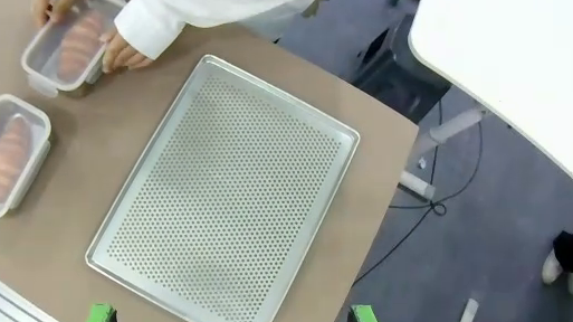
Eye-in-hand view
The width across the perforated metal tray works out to 30.5 cm.
